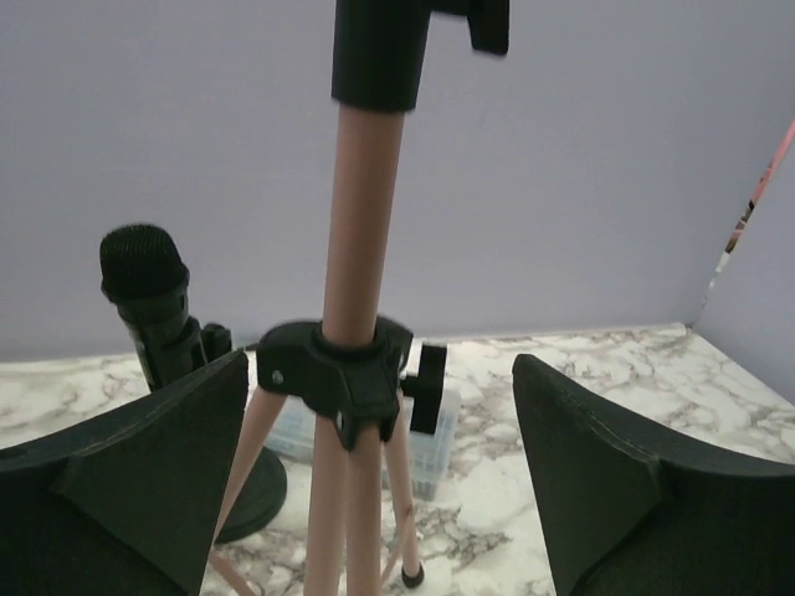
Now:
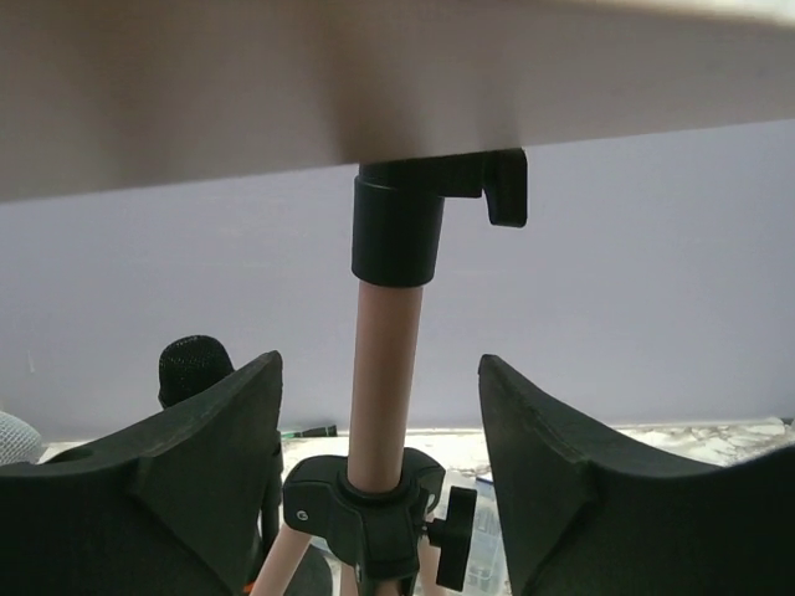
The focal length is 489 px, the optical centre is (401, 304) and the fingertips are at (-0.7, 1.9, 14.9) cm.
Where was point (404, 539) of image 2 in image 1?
[383, 385]
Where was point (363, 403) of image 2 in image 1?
[342, 252]
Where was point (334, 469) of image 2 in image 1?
[308, 330]
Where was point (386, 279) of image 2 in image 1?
[371, 101]
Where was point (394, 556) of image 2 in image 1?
[375, 400]
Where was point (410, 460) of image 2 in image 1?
[382, 322]
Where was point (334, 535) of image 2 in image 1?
[313, 392]
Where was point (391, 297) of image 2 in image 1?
[374, 126]
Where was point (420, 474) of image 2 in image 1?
[392, 334]
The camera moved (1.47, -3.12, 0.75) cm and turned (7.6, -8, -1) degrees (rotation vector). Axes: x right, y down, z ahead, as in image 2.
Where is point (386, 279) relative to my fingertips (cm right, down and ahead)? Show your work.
Same point in image 1: (371, 101)
Lens distortion: small
With the camera's turn undone = (371, 101) rotated by (-7.6, 8, 1) degrees = (442, 173)
Shift in y = 173 − 279 = -106 px
Pixels from centre = 173 − 304 = -131 px
Depth = (focal length × move down − pixels from centre × move ahead) ÷ shift = (489 × (-3.12) − (-131) × 0.75) ÷ (-106) = (-1525.68 − (-98.25)) ÷ (-106) = -1427.43 ÷ (-106) = 13.5 cm
Right of the camera = (x − centre x) × depth ÷ focal length = (386 − 401) × 13.5 ÷ 489 = -0.4 cm
Down from the camera = (y − centre y) × depth ÷ focal length = (279 − 304) × 13.5 ÷ 489 = -0.7 cm
From the fingertips = (right, down, depth) − fingertips = (-0.4, -0.7, 13.5) − (-0.7, 1.9, 14.9) = (0.3, -2.6, -1.4) cm
Between the fingers? no
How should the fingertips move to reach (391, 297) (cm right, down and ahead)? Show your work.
Same point in image 1: (374, 126)
Lens distortion: small
With the camera's turn undone = (374, 126) rotated by (-7.6, 8, 1) degrees = (445, 196)
Shift in y = 196 − 297 = -101 px
Pixels from centre = 196 − 304 = -108 px
Depth = (focal length × move down − pixels from centre × move ahead) ÷ shift = (489 × (-3.12) − (-108) × 0.75) ÷ (-101) = (-1525.68 − (-81)) ÷ (-101) = -1444.68 ÷ (-101) = 14.3 cm
Right of the camera = (x − centre x) × depth ÷ focal length = (391 − 401) × 14.3 ÷ 489 = -0.3 cm
Down from the camera = (y − centre y) × depth ÷ focal length = (297 − 304) × 14.3 ÷ 489 = -0.2 cm
From the fingertips = (right, down, depth) − fingertips = (-0.3, -0.2, 14.3) − (-0.7, 1.9, 14.9) = (0.4, -2.1, -0.6) cm
Between the fingers? maybe
